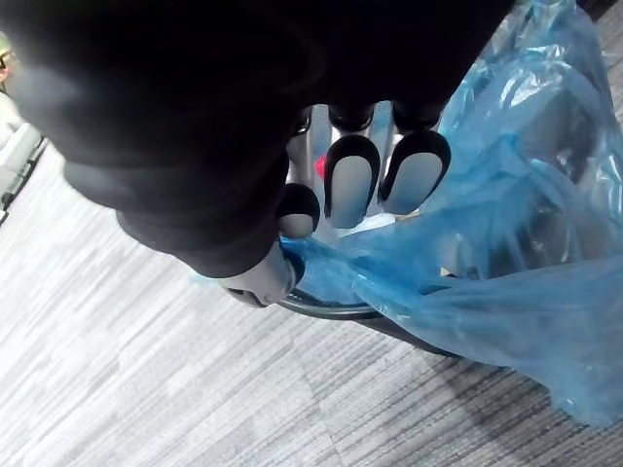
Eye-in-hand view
**Question:** From where the camera stands, is the spot at (78, 354) or the spot at (322, 304) closer? Answer in a sentence.
**Answer:** The nearer to the camera, of the spot at (78, 354) and the spot at (322, 304), is the spot at (322, 304).

**Question:** At which pixel can you see the small bin, and how far away, in millimeters?
**Answer:** (331, 311), 185 millimetres

**Question:** What is the depth value of the spot at (132, 174), in millimeters? Answer in a sentence.
**Answer:** Relative to the camera, the spot at (132, 174) sits at a depth of 53 millimetres.

